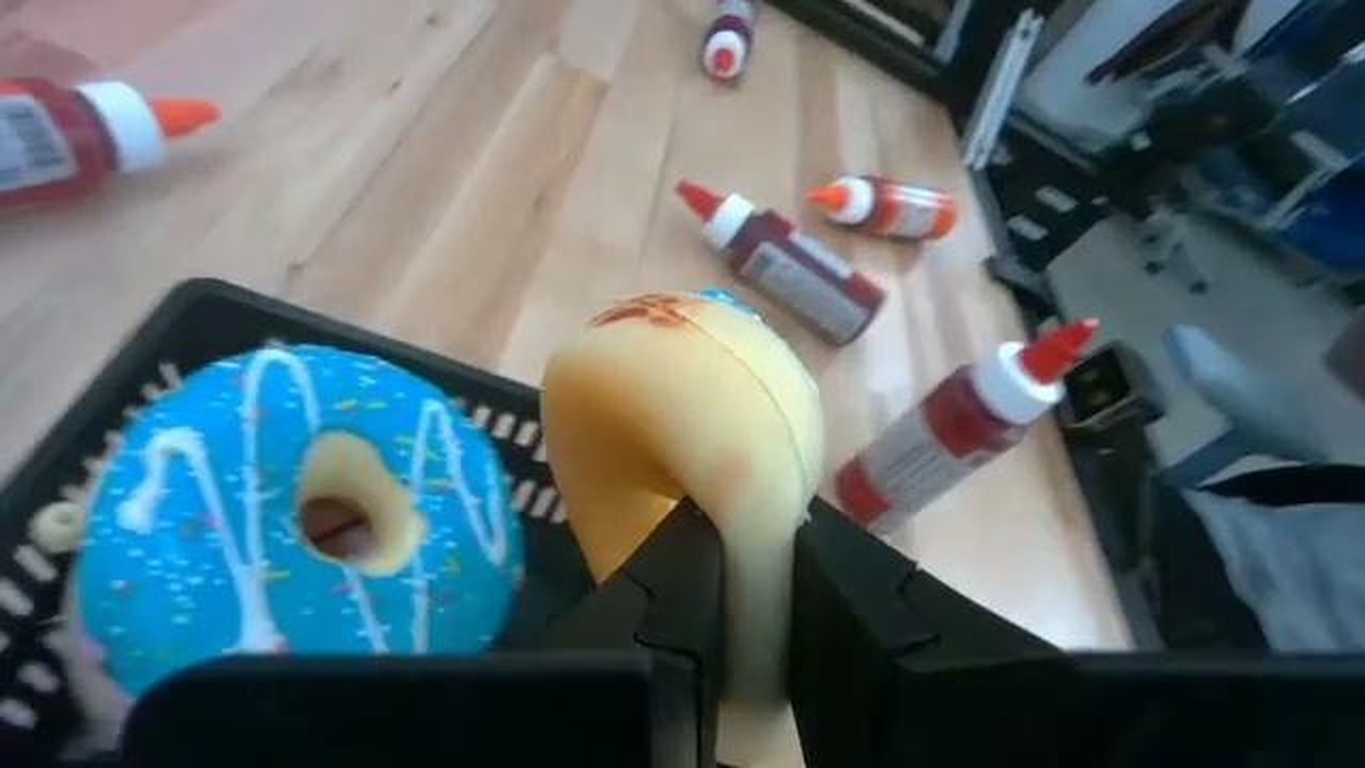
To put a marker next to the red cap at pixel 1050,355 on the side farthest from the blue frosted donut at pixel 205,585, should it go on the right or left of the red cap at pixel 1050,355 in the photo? right
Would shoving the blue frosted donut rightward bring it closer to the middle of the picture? yes
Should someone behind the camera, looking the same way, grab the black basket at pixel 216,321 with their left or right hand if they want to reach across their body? right
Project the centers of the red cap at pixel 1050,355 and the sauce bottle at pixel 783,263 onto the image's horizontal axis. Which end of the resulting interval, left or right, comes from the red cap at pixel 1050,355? right
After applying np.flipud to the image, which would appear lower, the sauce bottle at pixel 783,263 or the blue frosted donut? the sauce bottle
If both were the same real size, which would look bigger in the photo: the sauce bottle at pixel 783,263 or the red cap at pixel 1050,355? the red cap
